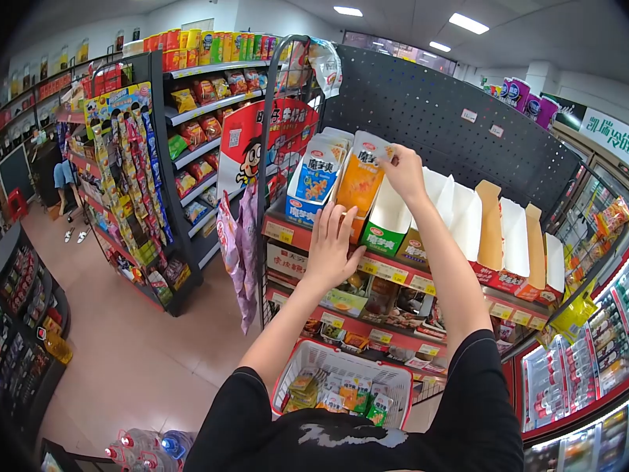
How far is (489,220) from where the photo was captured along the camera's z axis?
472 millimetres

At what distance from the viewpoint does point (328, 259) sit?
1.283 feet

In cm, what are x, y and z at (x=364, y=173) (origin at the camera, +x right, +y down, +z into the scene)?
(9.3, -11.7, 44.1)

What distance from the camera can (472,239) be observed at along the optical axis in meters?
0.41

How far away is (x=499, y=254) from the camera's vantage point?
0.42 m

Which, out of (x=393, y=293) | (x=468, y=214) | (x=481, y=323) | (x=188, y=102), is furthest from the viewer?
(x=188, y=102)

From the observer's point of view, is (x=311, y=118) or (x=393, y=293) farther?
(x=393, y=293)

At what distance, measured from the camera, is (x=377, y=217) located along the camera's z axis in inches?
20.34

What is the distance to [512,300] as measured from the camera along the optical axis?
1.309 ft

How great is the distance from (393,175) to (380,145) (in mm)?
68

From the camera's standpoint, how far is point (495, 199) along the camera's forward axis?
463mm

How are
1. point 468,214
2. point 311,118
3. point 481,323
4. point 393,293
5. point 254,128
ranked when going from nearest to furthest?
point 481,323 → point 254,128 → point 468,214 → point 311,118 → point 393,293

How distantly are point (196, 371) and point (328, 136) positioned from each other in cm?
149.3

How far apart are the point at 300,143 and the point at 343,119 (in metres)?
0.14

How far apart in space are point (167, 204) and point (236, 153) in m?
0.97

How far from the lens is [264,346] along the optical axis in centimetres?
35.6

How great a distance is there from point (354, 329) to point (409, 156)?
570 mm

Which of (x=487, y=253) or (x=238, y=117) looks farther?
(x=487, y=253)

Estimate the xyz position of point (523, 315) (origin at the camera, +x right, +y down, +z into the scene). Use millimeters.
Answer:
(478, 186, 377)

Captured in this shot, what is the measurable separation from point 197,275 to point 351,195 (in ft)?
5.00

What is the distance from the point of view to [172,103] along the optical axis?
0.94 metres

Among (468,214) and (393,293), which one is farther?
(393,293)

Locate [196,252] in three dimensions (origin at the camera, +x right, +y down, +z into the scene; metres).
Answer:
(-0.836, 0.118, 1.560)
